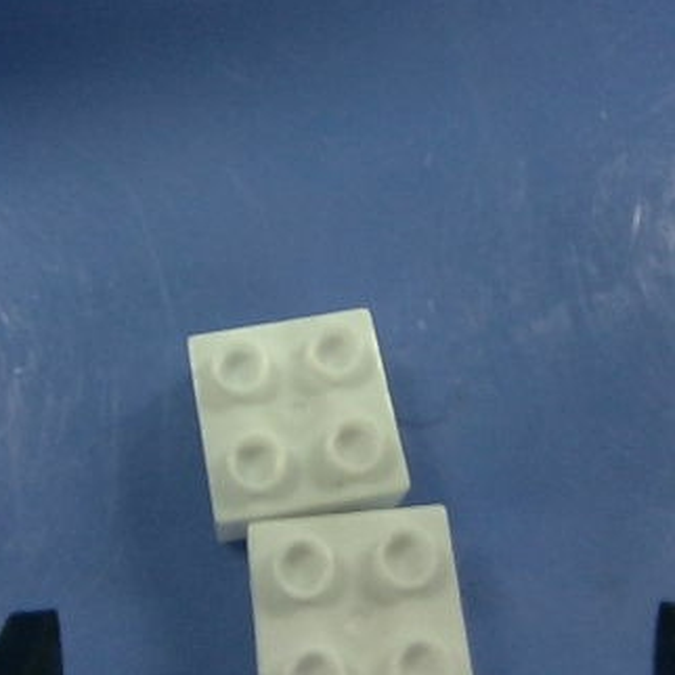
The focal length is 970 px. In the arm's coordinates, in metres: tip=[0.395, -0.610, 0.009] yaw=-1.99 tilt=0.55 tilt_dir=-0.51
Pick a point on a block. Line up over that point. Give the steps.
Block: pixel (357, 608)
Where the gripper would land: (355, 636)
Gap right in the picture ≈ -0.002 m
Gap up in the picture ≈ 0.001 m
Picture right, in the arm's axes = (cos(yaw), sin(yaw)) = (cos(-1.99), sin(-1.99)) = (-0.407, -0.913)
Picture up, in the arm's axes = (-sin(yaw), cos(yaw)) = (0.913, -0.407)
Move = gap right × picture right + gap up × picture up = -0.002 × (-0.407, -0.913) + 0.001 × (0.913, -0.407) = (0.002, 0.001) m
Goal = tip + move = (0.395, -0.610) + (0.002, 0.001) = (0.397, -0.609) m
Distance to move = √(0.002² + 0.001²) = 0.002 m
Lined up to begin with (within 0.02 m)? 0.002 < 0.02, so yes
